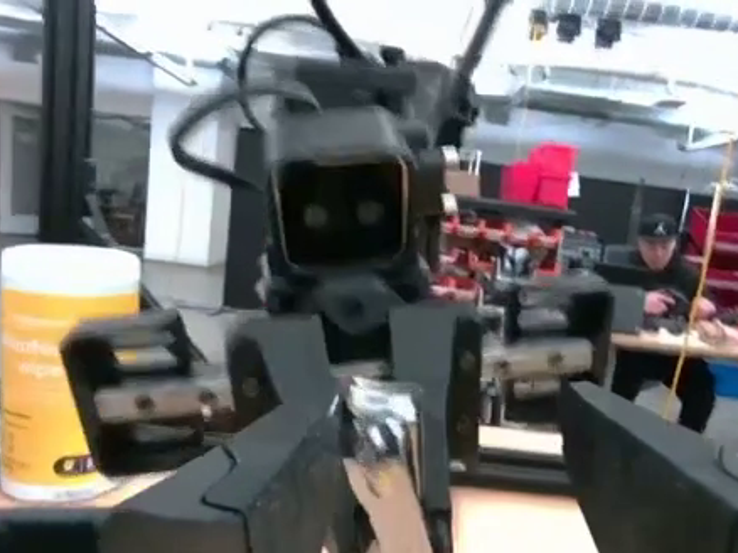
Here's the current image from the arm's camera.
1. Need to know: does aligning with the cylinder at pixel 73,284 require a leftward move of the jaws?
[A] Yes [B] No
A
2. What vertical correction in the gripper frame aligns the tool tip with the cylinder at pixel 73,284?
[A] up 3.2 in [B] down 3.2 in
B
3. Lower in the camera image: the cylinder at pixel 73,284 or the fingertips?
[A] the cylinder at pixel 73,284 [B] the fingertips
B
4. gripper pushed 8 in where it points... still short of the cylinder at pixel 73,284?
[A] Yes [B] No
A
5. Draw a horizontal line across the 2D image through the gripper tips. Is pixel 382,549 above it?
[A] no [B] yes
A
